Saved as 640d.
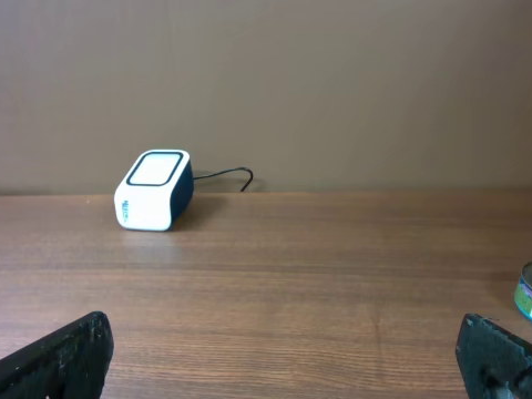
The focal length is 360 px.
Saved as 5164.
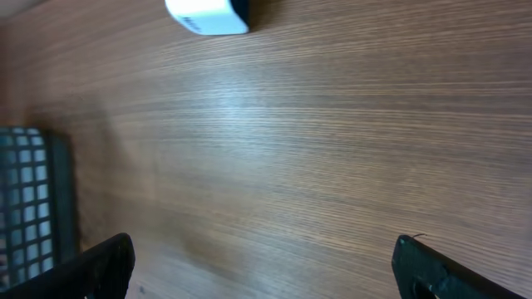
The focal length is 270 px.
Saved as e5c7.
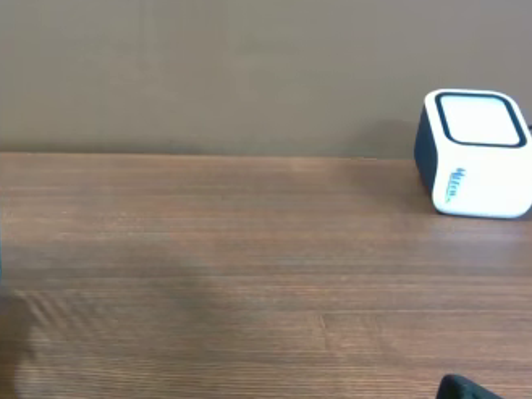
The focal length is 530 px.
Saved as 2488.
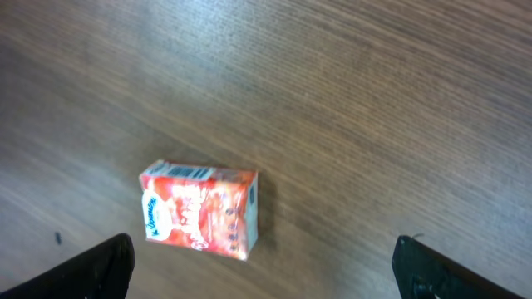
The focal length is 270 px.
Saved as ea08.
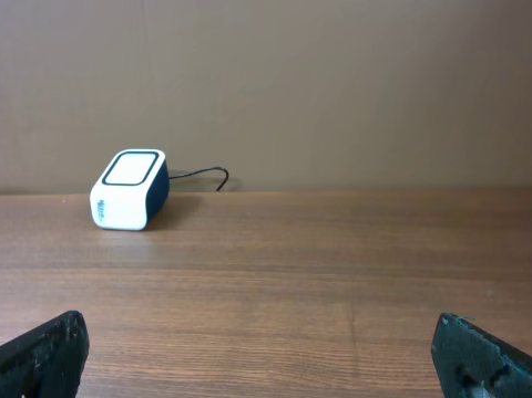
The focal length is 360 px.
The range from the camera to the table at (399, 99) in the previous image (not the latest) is 145 millimetres.
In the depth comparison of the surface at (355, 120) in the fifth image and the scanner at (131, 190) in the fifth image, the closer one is the scanner at (131, 190) in the fifth image.
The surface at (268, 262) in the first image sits 453 millimetres from the camera.
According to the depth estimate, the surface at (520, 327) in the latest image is 341 millimetres from the camera.
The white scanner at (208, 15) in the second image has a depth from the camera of 299 millimetres.
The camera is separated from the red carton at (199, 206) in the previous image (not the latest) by 161 millimetres.
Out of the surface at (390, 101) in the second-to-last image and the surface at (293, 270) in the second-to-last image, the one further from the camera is the surface at (293, 270) in the second-to-last image.
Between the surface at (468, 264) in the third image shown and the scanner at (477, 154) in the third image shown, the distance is 112 millimetres.
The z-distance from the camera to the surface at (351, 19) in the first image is 531 millimetres.
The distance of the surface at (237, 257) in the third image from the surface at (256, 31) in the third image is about 272 millimetres.
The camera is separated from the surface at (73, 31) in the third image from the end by 561 millimetres.
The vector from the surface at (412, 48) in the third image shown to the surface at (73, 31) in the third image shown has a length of 373 millimetres.
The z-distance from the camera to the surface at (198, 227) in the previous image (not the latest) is 164 millimetres.
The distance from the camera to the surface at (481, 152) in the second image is 227 millimetres.
